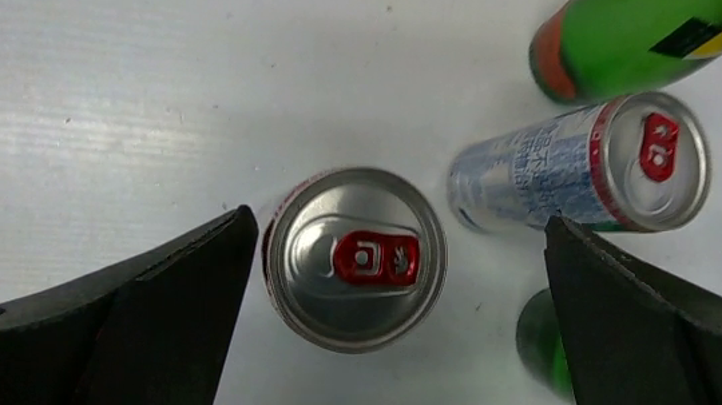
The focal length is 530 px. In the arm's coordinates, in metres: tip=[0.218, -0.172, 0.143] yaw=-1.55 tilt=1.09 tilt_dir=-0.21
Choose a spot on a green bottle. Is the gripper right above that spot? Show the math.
Green bottle: at (663, 15)
Spot straight below the gripper: (396, 224)
Gap right in the image ≈ 0.136 m
Gap up in the image ≈ 0.099 m
Image right, in the arm's axes = (cos(yaw), sin(yaw)) = (cos(-1.55), sin(-1.55)) = (0.021, -1.000)
Image up, in the arm's axes = (-sin(yaw), cos(yaw)) = (1.000, 0.021)
Move = gap right · image right + gap up · image up = 0.136 · (0.021, -1.000) + 0.099 · (1.000, 0.021) = (0.102, -0.134) m
Target = tip + move = (0.218, -0.172) + (0.102, -0.134) = (0.320, -0.306) m
Distance to move = √(0.102² + (-0.134)²) = 0.168 m
Lined up (within 0.02 m)? 0.168 ≥ 0.02, so no
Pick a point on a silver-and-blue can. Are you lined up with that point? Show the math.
Silver-and-blue can: at (622, 165)
Spot straight below the gripper: (396, 224)
Gap right in the image ≈ 0.084 m
Gap up in the image ≈ 0.023 m
Image right, in the arm's axes = (cos(yaw), sin(yaw)) = (cos(-1.55), sin(-1.55)) = (0.021, -1.000)
Image up, in the arm's axes = (-sin(yaw), cos(yaw)) = (1.000, 0.021)
Move = gap right · image right + gap up · image up = 0.084 · (0.021, -1.000) + 0.023 · (1.000, 0.021) = (0.025, -0.084) m
Target = tip + move = (0.218, -0.172) + (0.025, -0.084) = (0.243, -0.256) m
Distance to move = √(0.025² + (-0.084)²) = 0.088 m
Lined up (within 0.02 m)? 0.088 ≥ 0.02, so no
